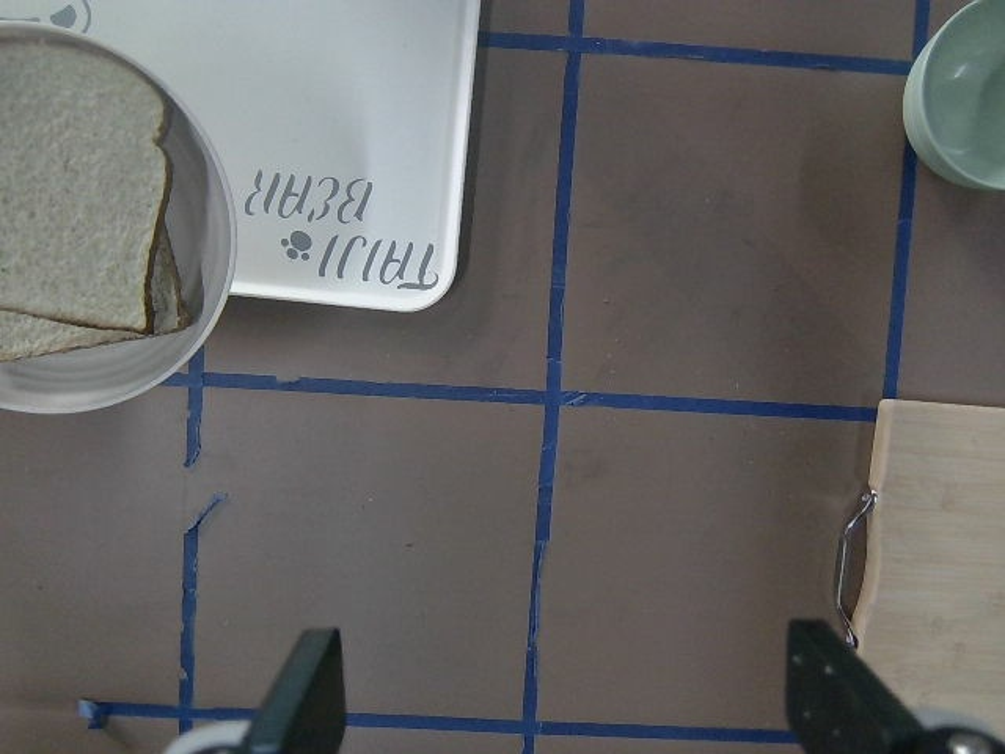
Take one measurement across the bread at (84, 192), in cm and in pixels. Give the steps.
Actual size ≈ 12.4 cm
Opposite edges: (84, 51), (84, 327)
Size in the image = 327 − 51 = 276 px
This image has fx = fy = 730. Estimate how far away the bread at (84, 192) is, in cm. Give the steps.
Depth = focal length × actual size / size in the image = 730 × 12.4 / 276 = 32.8 cm
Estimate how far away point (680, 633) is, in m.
0.523
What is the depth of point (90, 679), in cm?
51.0
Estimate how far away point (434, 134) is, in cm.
48.8
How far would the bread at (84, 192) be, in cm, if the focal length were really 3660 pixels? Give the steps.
Depth = focal length × actual size / size in the image = 3660 × 12.4 / 276 = 164.4 cm
